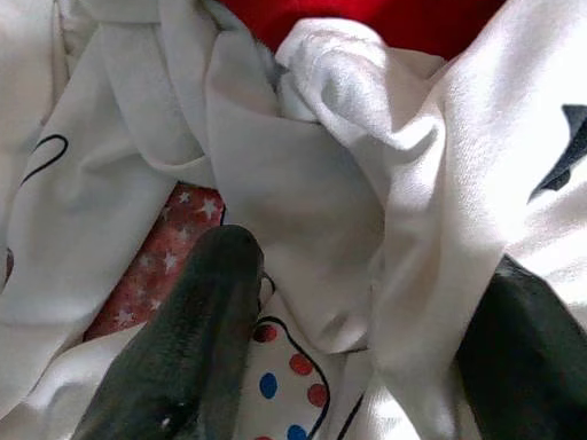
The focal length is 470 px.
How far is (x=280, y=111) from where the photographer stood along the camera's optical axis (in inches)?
4.42

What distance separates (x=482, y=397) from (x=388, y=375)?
15 millimetres

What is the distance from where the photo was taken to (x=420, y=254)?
2.87 inches

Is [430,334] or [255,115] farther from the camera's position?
[255,115]

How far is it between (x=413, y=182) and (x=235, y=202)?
5.5 cm

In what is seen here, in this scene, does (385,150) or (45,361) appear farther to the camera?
(45,361)

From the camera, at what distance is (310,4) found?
0.304 ft

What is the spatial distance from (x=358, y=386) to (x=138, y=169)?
0.085 metres

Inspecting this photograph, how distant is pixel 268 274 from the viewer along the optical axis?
0.107 metres

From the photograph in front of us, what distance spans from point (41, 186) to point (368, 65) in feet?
0.330

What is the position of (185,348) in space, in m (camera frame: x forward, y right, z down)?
(0.063, -0.015, 0.017)

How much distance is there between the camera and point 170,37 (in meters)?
0.126

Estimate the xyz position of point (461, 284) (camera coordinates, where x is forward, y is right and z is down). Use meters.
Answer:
(0.068, 0.025, 0.010)

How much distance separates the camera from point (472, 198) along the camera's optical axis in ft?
0.219

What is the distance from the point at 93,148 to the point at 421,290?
10.4 centimetres

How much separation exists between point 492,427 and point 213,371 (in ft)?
0.137

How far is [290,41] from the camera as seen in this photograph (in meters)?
0.092

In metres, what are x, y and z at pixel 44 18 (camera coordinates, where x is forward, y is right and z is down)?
(0.152, -0.080, -0.065)

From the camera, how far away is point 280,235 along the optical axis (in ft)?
0.364

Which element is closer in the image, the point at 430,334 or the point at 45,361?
the point at 430,334

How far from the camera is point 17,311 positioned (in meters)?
0.126
